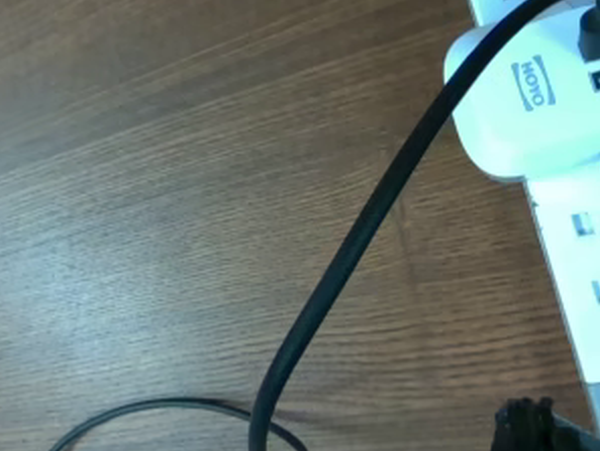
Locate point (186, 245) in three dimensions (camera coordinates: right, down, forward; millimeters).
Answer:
(-55, 10, 312)

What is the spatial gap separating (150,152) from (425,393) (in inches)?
6.51

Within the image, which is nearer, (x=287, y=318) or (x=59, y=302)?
(x=287, y=318)

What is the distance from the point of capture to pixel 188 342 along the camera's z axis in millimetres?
310

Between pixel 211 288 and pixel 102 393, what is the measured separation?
0.268 ft

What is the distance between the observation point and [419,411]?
0.277m

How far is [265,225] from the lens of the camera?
30.0cm

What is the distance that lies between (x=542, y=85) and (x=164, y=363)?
7.95 inches

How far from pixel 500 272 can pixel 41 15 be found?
0.886 ft

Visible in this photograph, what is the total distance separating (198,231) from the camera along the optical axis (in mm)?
310

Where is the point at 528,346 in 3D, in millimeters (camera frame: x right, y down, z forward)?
(83, 45, 266)

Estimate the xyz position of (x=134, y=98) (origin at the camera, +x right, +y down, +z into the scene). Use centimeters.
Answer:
(-8.5, -6.5, 32.4)

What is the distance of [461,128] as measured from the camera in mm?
225

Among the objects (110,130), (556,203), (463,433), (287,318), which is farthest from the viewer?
(110,130)

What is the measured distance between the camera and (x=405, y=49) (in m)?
0.284

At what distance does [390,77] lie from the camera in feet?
0.936

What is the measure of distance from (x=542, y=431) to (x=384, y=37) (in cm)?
22.2

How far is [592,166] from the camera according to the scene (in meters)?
0.237

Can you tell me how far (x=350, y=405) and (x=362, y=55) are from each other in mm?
148

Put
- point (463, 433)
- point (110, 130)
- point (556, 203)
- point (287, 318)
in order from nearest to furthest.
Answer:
1. point (556, 203)
2. point (463, 433)
3. point (287, 318)
4. point (110, 130)

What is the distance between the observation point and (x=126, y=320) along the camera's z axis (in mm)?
320

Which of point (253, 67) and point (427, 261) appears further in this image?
point (253, 67)
